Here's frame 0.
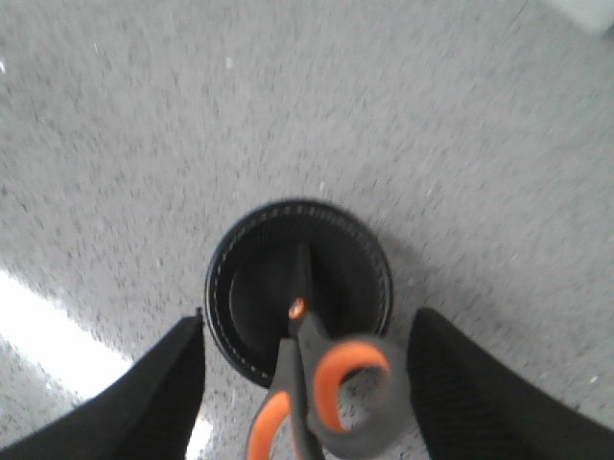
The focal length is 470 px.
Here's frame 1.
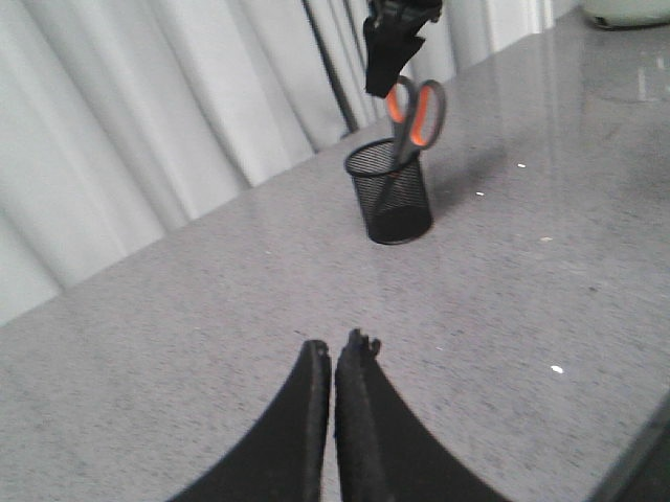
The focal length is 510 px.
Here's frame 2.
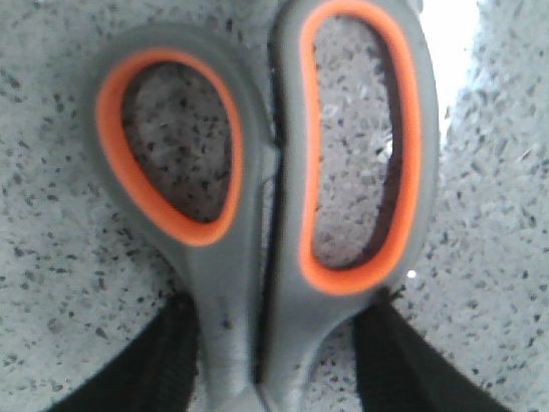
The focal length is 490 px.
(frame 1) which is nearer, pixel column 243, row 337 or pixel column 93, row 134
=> pixel column 243, row 337
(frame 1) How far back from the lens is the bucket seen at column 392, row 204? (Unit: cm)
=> ~57.8 centimeters
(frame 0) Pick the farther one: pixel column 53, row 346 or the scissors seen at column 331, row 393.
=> pixel column 53, row 346
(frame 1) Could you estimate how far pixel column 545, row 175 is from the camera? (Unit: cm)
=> ~65.0 centimeters
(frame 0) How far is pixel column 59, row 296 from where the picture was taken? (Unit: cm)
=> ~29.4 centimeters
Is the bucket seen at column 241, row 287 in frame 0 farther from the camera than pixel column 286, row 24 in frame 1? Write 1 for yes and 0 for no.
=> 0
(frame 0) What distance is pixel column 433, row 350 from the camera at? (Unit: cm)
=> ~9.7 centimeters
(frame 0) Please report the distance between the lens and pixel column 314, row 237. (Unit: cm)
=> ~24.2 centimeters
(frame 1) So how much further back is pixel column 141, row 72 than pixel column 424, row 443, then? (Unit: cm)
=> ~60.4 centimeters
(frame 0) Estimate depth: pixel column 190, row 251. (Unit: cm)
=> ~31.0 centimeters
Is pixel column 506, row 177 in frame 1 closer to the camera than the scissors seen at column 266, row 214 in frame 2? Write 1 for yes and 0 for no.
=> 0
